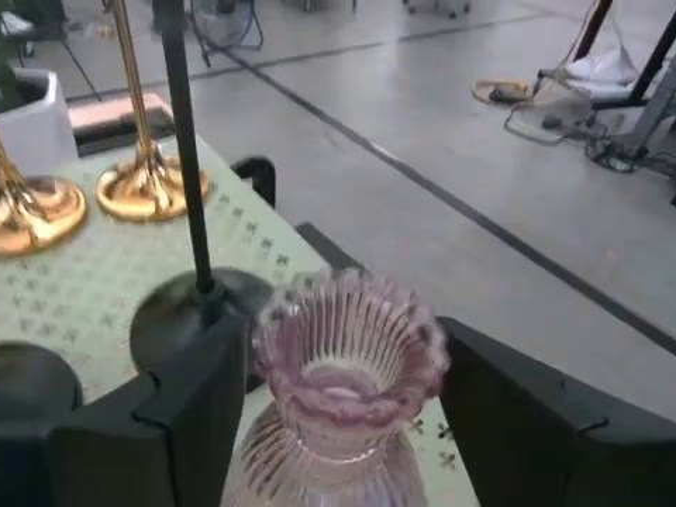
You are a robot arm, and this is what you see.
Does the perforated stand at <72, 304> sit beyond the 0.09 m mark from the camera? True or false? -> true
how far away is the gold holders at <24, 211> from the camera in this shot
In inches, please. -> around 8.8 in
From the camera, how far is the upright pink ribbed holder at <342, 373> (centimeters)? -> around 10.0 cm
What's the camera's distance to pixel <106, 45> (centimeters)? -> around 301.1 cm
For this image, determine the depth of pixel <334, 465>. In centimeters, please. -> around 10.2 cm
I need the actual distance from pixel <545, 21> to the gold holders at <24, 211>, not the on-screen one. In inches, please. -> around 200.7 in
